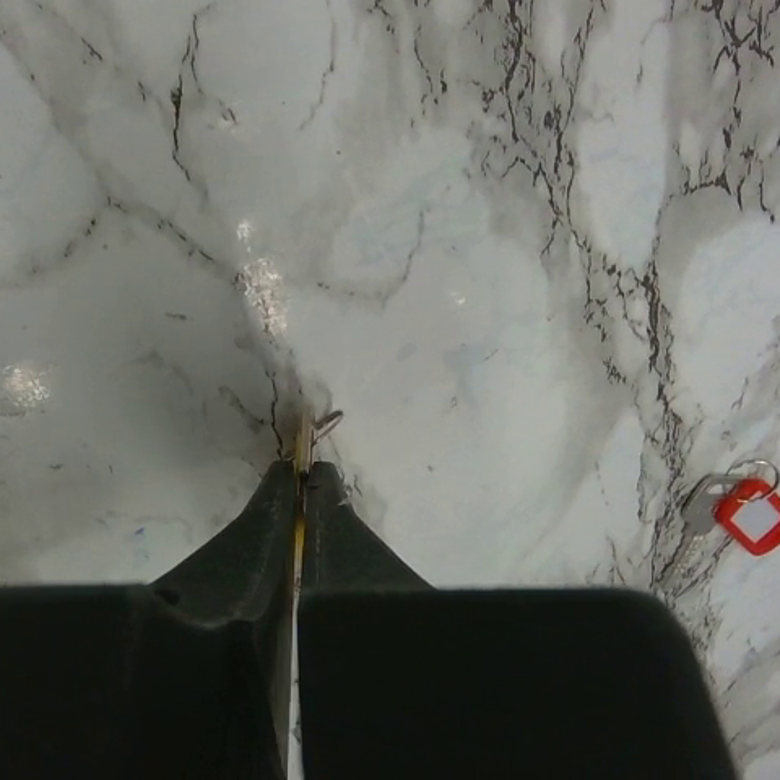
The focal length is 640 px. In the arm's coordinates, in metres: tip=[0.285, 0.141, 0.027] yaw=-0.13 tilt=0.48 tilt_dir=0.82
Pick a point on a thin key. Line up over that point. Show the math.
Thin key: at (303, 441)
Where the gripper would land: (289, 444)
Offset right in the picture ≈ 0.003 m
Offset up in the picture ≈ 0.001 m
Picture right, in the arm's axes = (cos(yaw), sin(yaw)) = (cos(-0.13), sin(-0.13)) = (0.992, -0.130)
Picture up, in the arm's axes = (-sin(yaw), cos(yaw)) = (0.130, 0.992)
Move = offset right × picture right + offset up × picture up = 0.003 × (0.992, -0.130) + 0.001 × (0.130, 0.992) = (0.003, 0.001) m
Goal = tip + move = (0.285, 0.141) + (0.003, 0.001) = (0.288, 0.142) m
Length of the move = √(0.003² + 0.001²) = 0.003 m
Lined up to begin with (within 0.02 m)? 0.003 < 0.02, so yes
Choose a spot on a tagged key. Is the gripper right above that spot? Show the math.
Tagged key: at (741, 509)
Where the gripper would land: (289, 444)
Offset right in the picture ≈ 0.165 m
Offset up in the picture ≈ -0.058 m
Picture right, in the arm's axes = (cos(yaw), sin(yaw)) = (cos(-0.13), sin(-0.13)) = (0.992, -0.130)
Picture up, in the arm's axes = (-sin(yaw), cos(yaw)) = (0.130, 0.992)
Move = offset right × picture right + offset up × picture up = 0.165 × (0.992, -0.130) + (-0.058) × (0.130, 0.992) = (0.156, -0.079) m
Goal = tip + move = (0.285, 0.141) + (0.156, -0.079) = (0.441, 0.062) m
Length of the move = √(0.156² + (-0.079)²) = 0.175 m
Lined up (within 0.02 m)? 0.175 ≥ 0.02, so no
